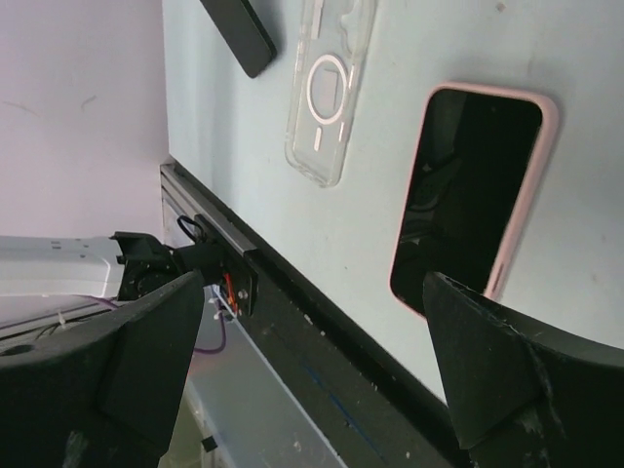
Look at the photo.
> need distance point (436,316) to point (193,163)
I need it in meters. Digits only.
0.548
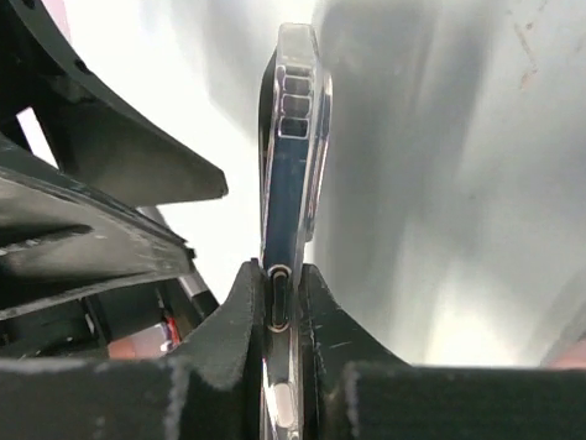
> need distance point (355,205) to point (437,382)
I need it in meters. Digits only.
0.150
